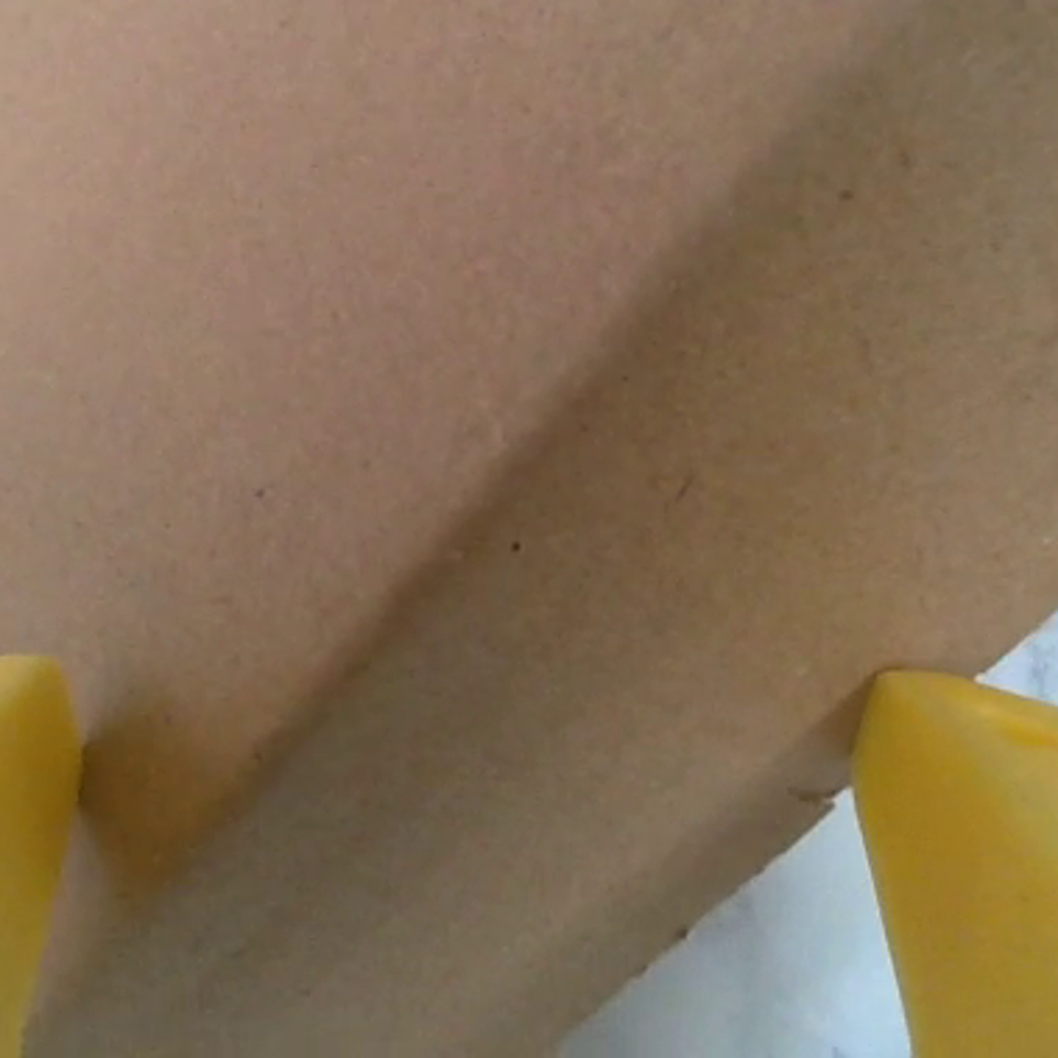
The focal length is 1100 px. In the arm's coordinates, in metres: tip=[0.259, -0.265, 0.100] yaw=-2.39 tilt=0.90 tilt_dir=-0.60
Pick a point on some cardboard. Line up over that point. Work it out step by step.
Cardboard: at (347, 261)
Where the gripper would land: (470, 723)
Gap right in the image ~ -0.002 m
Gap up in the image ~ 0.032 m
Image right, in the arm's axes = (cos(yaw), sin(yaw)) = (cos(-2.39), sin(-2.39)) = (-0.731, -0.683)
Image up, in the arm's axes = (-sin(yaw), cos(yaw)) = (0.683, -0.731)
Move = gap right * image right + gap up * image up = -0.002 * (-0.731, -0.683) + 0.032 * (0.683, -0.731) = (0.023, -0.022) m
Goal = tip + move = (0.259, -0.265) + (0.023, -0.022) = (0.282, -0.287) m
Distance to move = sqrt(0.023**2 + (-0.022)**2) = 0.032 m
Already lined up (within 0.02 m)? 0.032 >= 0.02, so no
